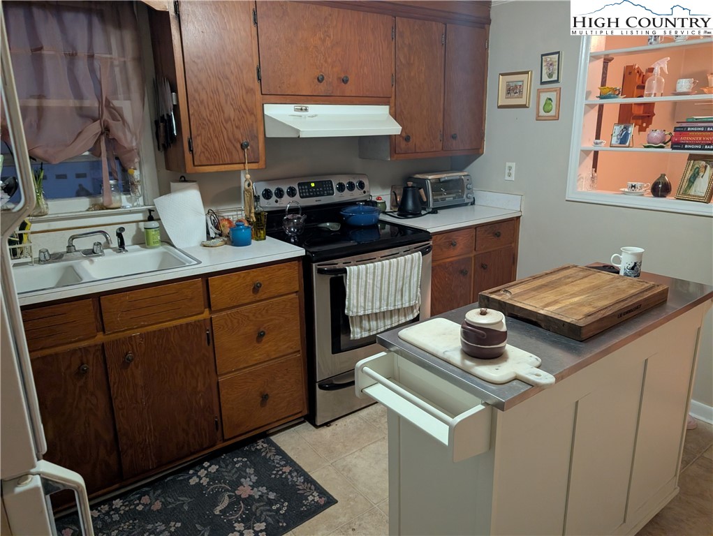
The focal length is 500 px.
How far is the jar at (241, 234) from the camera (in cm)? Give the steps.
Opposite edges: (240, 221), (240, 246)
Physical size ≈ 12.2 cm
Size in pixels = 246 - 221 = 25 px
Distance = focal length * physical size / size in pixels = 500 * 12.2 / 25 = 244.0 cm
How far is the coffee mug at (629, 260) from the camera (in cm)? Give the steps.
Opposite edges: (610, 261), (642, 261)
Physical size ≈ 11.7 cm
Size in pixels = 642 - 610 = 32 px
Distance = focal length * physical size / size in pixels = 500 * 11.7 / 32 = 182.8 cm
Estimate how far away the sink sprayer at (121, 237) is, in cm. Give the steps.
Opposite edges: (120, 226), (121, 252)
Physical size ≈ 11.9 cm
Size in pixels = sqrt((121 - 120)^2 + (252 - 226)^2) = 26 px
Distance = focal length * physical size / size in pixels = 500 * 11.9 / 26 = 228.8 cm
